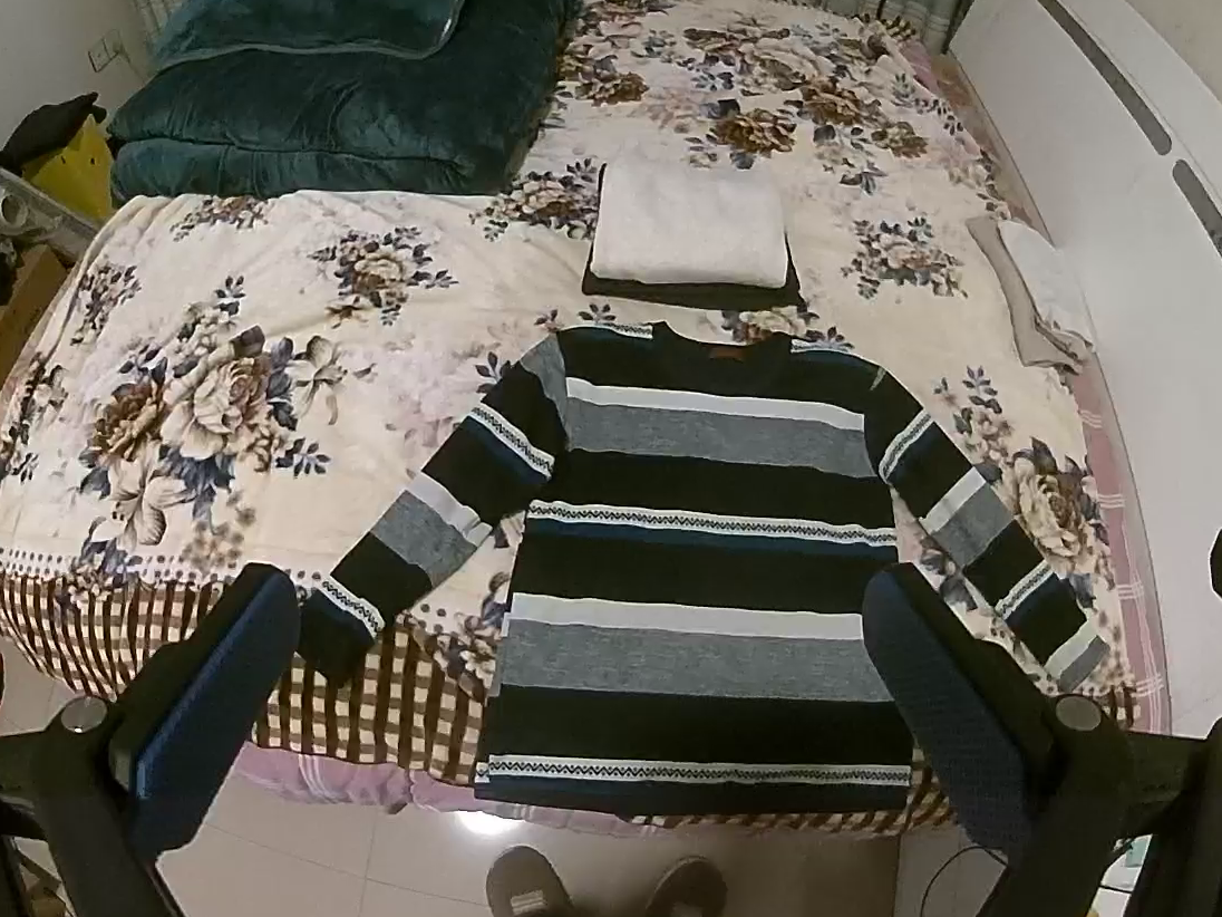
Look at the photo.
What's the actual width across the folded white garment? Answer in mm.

258 mm.

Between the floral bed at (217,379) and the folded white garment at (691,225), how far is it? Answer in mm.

683 mm.

